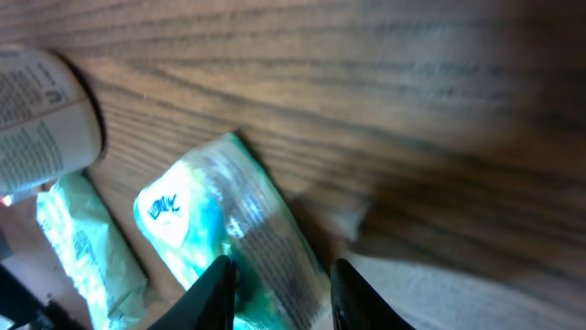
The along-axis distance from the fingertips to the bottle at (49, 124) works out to 0.058 m.
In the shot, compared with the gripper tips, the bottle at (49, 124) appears higher.
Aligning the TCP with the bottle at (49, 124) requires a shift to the left.
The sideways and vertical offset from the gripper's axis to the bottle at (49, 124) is 0.111 m left and 0.031 m up.
